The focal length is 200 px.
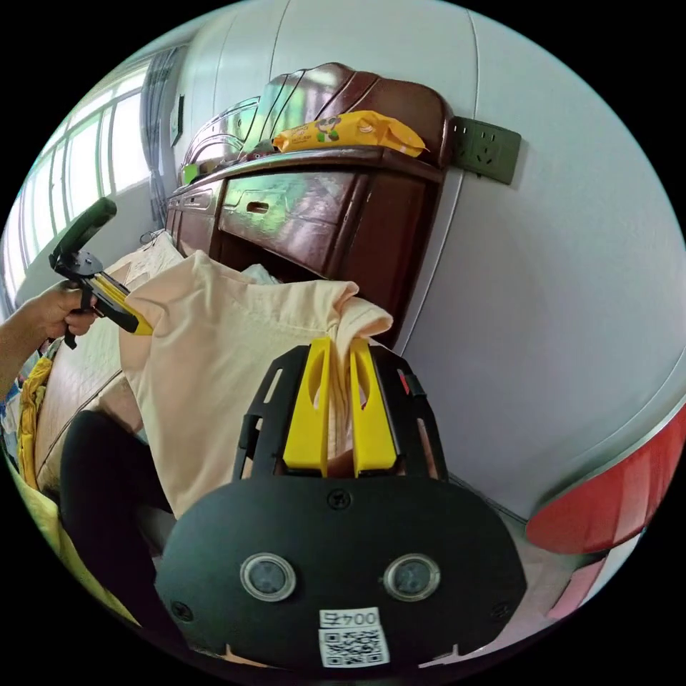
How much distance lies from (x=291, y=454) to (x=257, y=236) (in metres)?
0.270

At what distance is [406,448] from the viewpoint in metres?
0.063

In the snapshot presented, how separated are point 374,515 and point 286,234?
24.2cm

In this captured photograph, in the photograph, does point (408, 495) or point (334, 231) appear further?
point (334, 231)

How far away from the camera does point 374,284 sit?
0.821ft

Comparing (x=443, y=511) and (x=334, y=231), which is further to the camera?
(x=334, y=231)

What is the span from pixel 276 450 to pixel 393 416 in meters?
0.045

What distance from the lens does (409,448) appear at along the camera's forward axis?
0.063 metres

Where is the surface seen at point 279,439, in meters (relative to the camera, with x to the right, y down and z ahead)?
(-0.022, 0.032, 0.066)

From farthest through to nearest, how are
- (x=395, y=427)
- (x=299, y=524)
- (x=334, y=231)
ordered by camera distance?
(x=334, y=231) → (x=395, y=427) → (x=299, y=524)

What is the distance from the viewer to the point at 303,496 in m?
0.045

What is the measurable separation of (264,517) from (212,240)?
465 millimetres

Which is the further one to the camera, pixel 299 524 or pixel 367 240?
pixel 367 240

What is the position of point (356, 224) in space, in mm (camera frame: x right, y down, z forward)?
(15, -114, 161)

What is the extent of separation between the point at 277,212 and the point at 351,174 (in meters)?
0.105

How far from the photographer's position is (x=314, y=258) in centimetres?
18.2

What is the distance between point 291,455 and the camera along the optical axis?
0.062m

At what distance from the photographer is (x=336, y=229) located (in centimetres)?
16.3

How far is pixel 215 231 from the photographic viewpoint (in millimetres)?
319

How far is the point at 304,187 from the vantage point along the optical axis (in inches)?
6.74

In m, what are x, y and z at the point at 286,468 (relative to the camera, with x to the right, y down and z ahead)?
(-0.018, 0.041, 0.061)

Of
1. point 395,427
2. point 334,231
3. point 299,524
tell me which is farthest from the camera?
point 334,231
